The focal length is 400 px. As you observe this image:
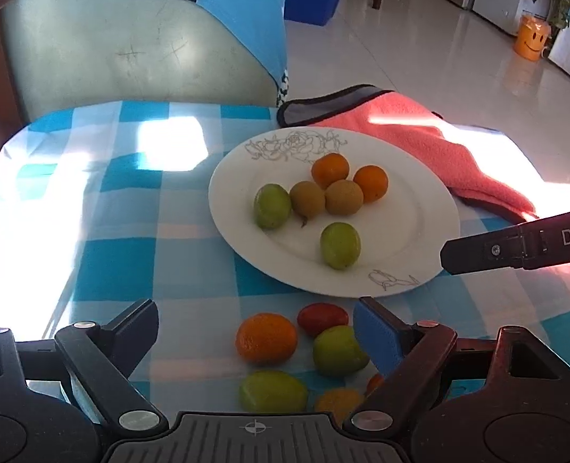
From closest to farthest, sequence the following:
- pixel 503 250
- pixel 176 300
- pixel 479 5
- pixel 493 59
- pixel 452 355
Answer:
pixel 452 355
pixel 503 250
pixel 176 300
pixel 493 59
pixel 479 5

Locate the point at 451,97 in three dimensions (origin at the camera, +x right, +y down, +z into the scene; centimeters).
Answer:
(61.9, -48.0, 131.1)

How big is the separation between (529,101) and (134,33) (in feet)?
5.576

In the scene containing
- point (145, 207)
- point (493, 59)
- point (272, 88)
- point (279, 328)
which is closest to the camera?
point (279, 328)

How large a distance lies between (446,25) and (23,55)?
2.398 meters

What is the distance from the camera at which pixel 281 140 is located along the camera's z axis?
14.53 inches

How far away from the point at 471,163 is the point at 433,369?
316 mm

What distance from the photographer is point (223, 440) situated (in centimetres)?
5.6

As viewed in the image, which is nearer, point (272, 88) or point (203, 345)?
point (203, 345)

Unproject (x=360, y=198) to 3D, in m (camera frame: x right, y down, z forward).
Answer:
(0.059, -0.025, 0.306)

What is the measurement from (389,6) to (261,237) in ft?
8.049

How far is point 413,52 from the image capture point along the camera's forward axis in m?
1.578

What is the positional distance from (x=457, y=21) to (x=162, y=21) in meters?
2.570

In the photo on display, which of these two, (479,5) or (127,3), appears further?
(479,5)

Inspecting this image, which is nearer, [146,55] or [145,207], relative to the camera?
[145,207]

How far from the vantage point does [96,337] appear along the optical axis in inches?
3.73

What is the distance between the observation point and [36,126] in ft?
1.195

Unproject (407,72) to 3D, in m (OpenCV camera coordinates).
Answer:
(0.483, -0.603, 1.395)

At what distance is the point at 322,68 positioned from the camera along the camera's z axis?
131.3cm

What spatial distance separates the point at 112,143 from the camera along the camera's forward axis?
0.365 metres

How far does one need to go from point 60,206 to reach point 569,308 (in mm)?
443

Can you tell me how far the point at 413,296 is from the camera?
0.267m

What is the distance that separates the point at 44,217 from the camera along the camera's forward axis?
0.289 metres
